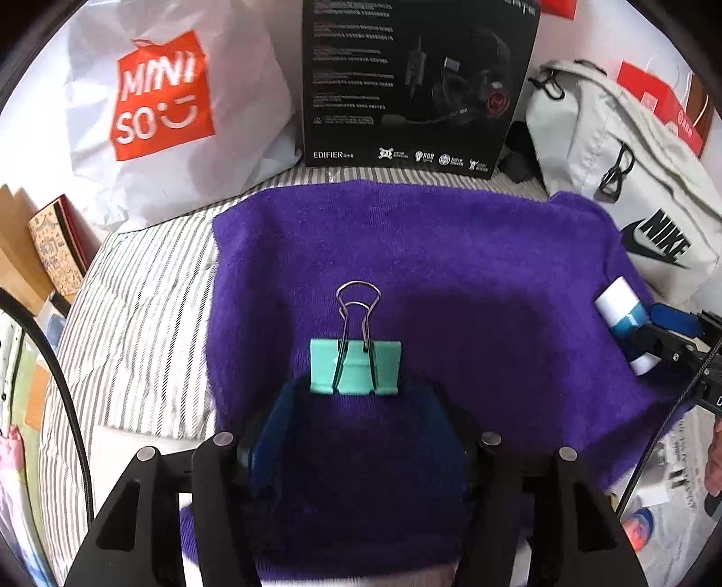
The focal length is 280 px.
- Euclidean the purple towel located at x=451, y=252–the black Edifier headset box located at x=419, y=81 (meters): 0.16
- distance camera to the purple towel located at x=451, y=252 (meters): 0.19
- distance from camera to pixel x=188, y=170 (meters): 0.16
